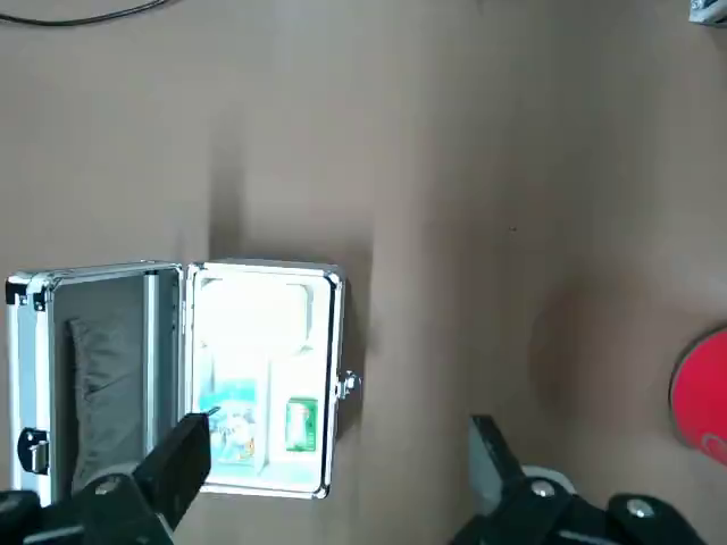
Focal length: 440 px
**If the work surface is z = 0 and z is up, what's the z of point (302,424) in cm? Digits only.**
9.7

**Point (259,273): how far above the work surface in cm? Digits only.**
11.4

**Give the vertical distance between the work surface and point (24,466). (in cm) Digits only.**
28.3

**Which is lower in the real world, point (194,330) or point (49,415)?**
point (194,330)

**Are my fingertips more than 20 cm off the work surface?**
yes

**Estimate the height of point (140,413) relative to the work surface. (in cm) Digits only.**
14.4

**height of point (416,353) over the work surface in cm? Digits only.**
0.0

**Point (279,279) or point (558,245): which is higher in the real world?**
point (279,279)

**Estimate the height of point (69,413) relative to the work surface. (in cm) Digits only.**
23.6

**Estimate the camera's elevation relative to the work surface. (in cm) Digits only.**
57.4

